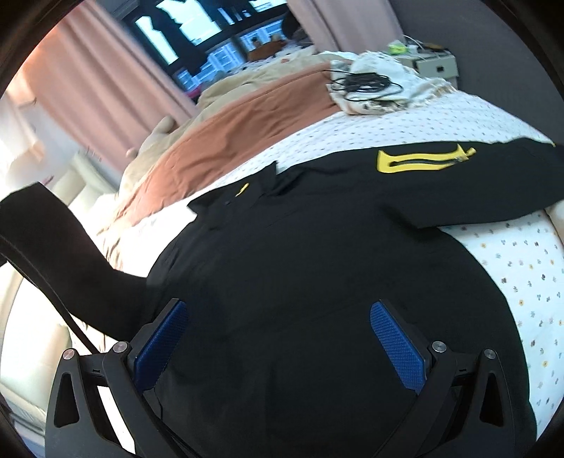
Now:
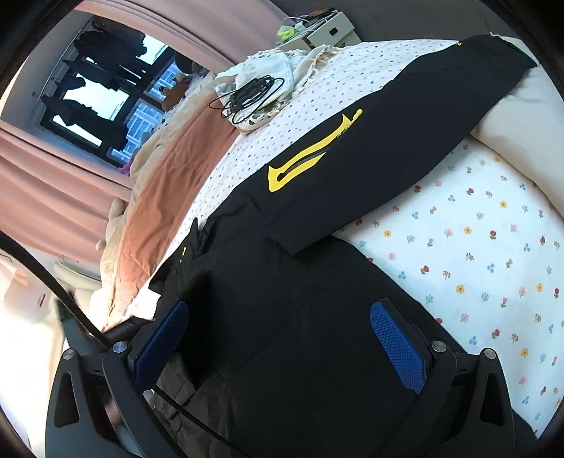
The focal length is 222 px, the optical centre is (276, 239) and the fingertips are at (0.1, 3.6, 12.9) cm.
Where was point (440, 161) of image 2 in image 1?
[523, 215]
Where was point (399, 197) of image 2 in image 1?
[495, 224]
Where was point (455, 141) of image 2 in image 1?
[534, 208]
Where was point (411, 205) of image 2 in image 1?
[501, 234]
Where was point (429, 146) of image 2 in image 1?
[521, 201]
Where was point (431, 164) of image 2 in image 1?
[517, 215]
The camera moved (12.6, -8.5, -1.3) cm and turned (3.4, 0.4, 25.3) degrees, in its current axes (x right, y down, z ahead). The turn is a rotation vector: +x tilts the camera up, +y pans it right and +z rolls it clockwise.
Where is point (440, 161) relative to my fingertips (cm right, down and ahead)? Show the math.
In image 1: (523, 215)
Lens distortion: too large to triangulate
Estimated depth ≈ 16.7 cm
Right of the camera ≈ 16.5 cm
Down from the camera ≈ -7.9 cm
Offset = (right, down, depth) - fingertips = (16.5, -7.9, 16.7) - (0.1, 3.6, 12.9) = (16.4, -11.5, 3.8) cm
Between the fingers? no
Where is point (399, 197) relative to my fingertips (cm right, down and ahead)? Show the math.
In image 1: (495, 224)
Lens distortion: too large to triangulate
Estimated depth ≈ 19.9 cm
Right of the camera ≈ 12.6 cm
Down from the camera ≈ -4.3 cm
Offset = (right, down, depth) - fingertips = (12.6, -4.3, 19.9) - (0.1, 3.6, 12.9) = (12.5, -7.9, 7.0) cm
Between the fingers? no
